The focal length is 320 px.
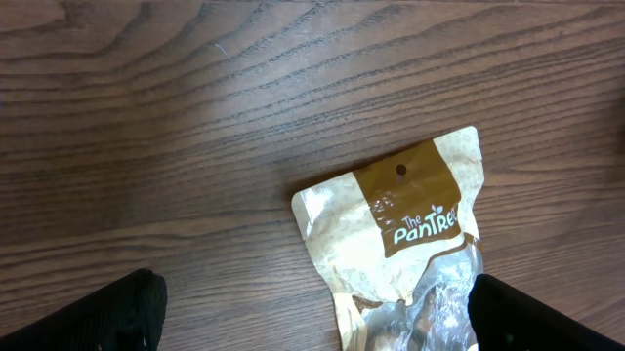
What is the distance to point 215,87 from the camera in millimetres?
182

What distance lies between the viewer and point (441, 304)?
0.755ft

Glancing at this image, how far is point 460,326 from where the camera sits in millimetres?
235

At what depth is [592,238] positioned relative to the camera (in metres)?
0.305

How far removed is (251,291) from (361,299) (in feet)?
0.277

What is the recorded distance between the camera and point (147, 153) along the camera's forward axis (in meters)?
0.181

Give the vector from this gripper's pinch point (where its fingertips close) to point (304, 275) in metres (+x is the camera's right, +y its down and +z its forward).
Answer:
(-0.006, 0.038, 0.132)

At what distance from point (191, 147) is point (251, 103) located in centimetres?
4.4

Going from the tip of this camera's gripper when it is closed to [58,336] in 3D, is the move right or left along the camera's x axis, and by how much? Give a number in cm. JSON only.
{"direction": "left", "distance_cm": 4.7}

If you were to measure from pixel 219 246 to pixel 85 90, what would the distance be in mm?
115

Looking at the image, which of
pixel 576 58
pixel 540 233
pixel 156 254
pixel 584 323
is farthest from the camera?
pixel 584 323

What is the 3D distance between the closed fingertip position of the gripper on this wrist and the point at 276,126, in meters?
0.122

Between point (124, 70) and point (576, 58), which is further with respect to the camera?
point (576, 58)

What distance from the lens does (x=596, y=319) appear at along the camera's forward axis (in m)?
0.338

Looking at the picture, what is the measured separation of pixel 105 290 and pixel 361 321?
0.677 ft

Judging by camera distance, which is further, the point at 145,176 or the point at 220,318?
the point at 220,318

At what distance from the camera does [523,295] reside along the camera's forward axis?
7.7 cm

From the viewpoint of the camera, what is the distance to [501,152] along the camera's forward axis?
0.250 metres

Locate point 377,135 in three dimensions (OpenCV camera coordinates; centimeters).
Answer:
(4.4, -2.8, 21.7)

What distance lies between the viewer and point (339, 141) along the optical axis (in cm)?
21.0

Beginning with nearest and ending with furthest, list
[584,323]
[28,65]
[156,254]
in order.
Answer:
[28,65] < [156,254] < [584,323]

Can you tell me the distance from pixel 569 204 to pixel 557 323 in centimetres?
28.6

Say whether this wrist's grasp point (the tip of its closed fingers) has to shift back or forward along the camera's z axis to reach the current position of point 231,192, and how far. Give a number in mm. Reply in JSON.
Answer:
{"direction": "forward", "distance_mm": 104}

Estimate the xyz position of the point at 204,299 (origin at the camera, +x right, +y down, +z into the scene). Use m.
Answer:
(-0.073, 0.083, 0.211)

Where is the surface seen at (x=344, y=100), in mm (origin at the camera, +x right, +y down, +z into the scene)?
(20, -49, 205)

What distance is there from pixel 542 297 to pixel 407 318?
0.567 feet
